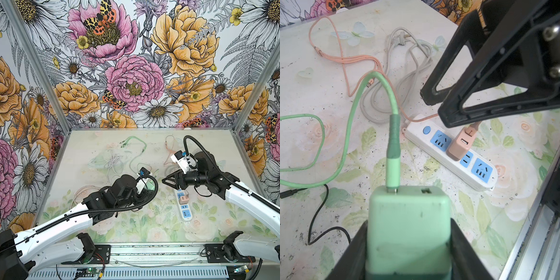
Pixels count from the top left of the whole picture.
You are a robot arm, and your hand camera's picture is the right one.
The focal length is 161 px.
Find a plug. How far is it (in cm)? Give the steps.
Location: (409, 203)
Opposite edges: (366, 235), (450, 235)
Span in pixels = 450 − 366 = 84 px
True span ≈ 3.9 cm
Depth = focal length × true span / span in pixels = 161 × 3.9 / 84 = 7.5 cm
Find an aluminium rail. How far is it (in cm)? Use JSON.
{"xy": [533, 236], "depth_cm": 28.8}
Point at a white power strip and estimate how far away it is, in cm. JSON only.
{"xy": [416, 131], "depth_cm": 31.6}
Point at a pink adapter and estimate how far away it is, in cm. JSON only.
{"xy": [459, 145], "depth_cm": 26.4}
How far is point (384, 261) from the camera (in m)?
0.073
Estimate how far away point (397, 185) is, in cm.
8.2
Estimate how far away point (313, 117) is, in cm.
32.8
